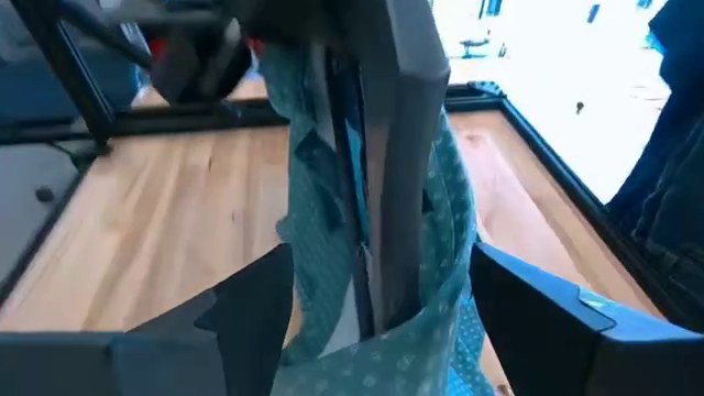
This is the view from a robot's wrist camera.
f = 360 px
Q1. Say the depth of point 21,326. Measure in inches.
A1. Around 15 inches.

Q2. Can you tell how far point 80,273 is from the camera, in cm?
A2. I'd estimate 43 centimeters.

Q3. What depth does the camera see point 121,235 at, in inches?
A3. The depth is 19 inches.

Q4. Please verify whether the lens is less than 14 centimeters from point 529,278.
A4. yes

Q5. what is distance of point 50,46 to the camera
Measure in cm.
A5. Depth: 51 centimeters.

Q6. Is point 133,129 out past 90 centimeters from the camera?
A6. no

